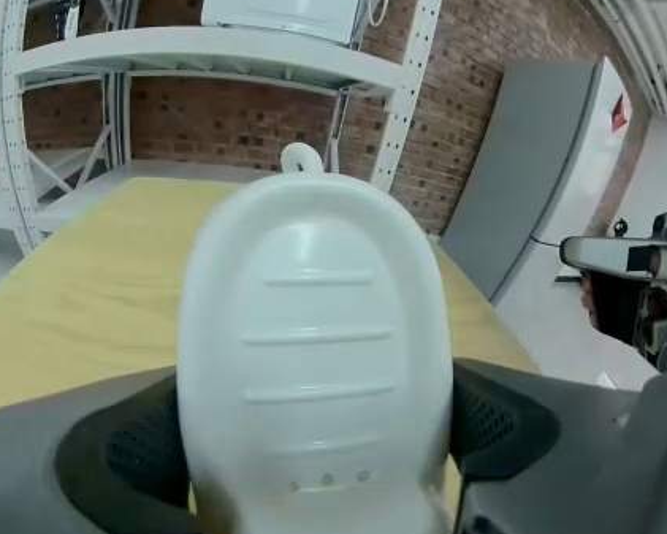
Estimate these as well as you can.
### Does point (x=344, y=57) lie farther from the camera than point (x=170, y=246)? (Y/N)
Y

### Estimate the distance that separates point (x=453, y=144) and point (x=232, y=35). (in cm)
about 123.3 cm

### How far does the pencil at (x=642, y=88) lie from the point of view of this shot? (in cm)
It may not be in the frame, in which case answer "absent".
absent

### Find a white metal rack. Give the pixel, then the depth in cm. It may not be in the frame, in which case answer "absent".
(x=233, y=56), 31.5 cm

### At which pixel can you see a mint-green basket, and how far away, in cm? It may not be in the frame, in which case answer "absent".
absent

